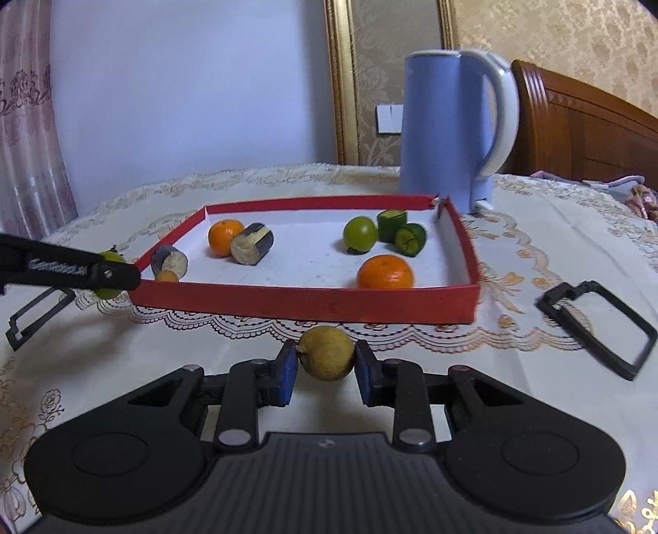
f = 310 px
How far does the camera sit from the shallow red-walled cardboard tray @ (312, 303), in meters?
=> roughly 0.217 m
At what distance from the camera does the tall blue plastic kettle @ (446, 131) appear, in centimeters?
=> roughly 34.9 cm
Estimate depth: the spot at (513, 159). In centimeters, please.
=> roughly 89.1 cm
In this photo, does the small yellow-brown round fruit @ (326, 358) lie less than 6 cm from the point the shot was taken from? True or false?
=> false
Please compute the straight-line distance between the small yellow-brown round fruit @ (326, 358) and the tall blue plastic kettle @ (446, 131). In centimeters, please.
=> roughly 34.9 cm
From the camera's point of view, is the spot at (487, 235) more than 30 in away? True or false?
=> false
